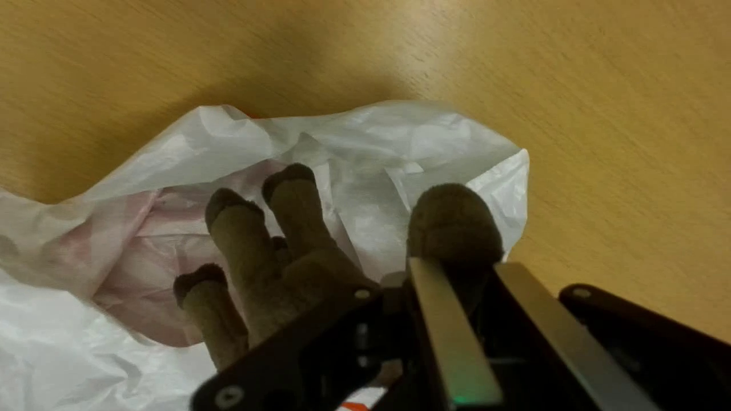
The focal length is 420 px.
Give the depth of point (x=420, y=353) relative to the camera.
0.091 m
How much more distant from the viewpoint is point (x=397, y=103) than point (x=472, y=371)?
0.231 m
Please tell me the depth of point (x=187, y=221) as seen from the camera.
0.331 m
What distance is point (x=263, y=75) from the camera at?
0.311 m
0.2 m: is point (x=597, y=205) farther than that from the camera? Yes or no?
Yes
Give the depth of point (x=574, y=180) relative to the camera.
0.387 m
What's the as-the-crow-flies distance from point (x=397, y=103) to point (x=187, y=221)?
0.187 m
